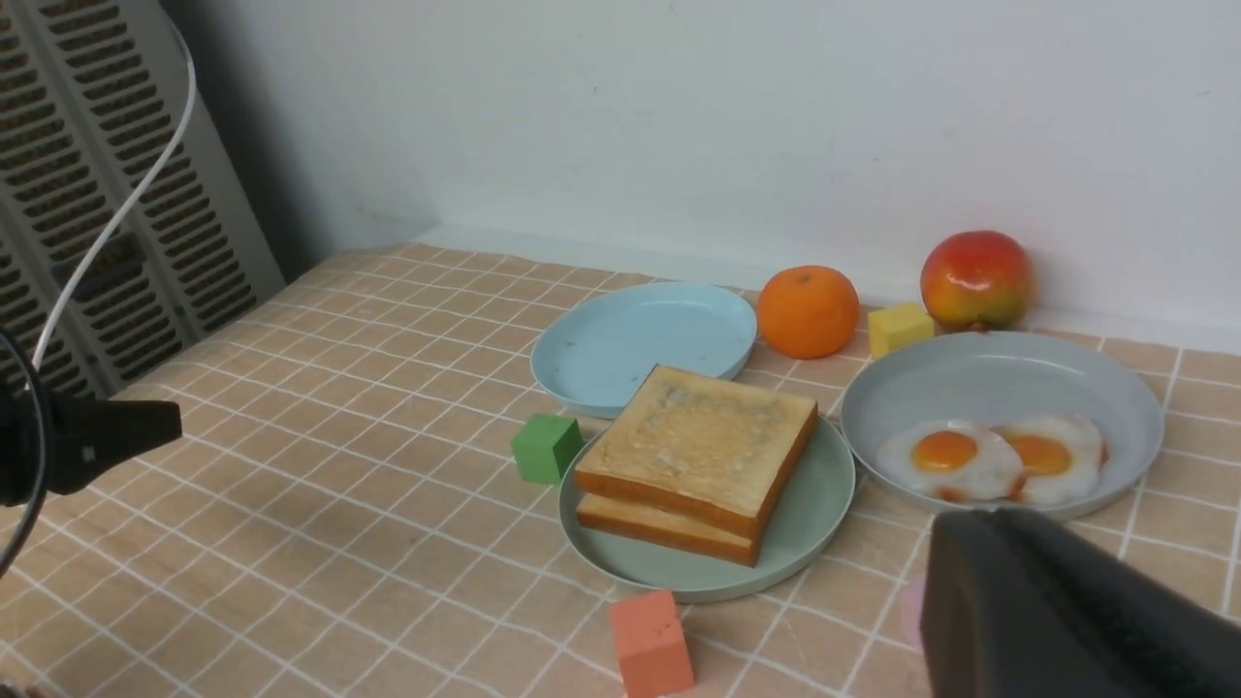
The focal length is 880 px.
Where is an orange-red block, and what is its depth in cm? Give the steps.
Location: (652, 643)
Endpoints: (616, 654), (685, 637)
Apparent span = √((685 - 616)² + (654 - 637)²) = 71 px
Real span ≈ 3.5 cm
Distance from the camera = focal length × real span / apparent span = 880 × 3.5 / 71 = 43.4 cm
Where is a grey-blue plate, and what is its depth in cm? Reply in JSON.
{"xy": [999, 388], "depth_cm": 58.9}
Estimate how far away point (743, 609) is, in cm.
48.5
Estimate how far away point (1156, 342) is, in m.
0.602
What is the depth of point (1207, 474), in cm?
49.9
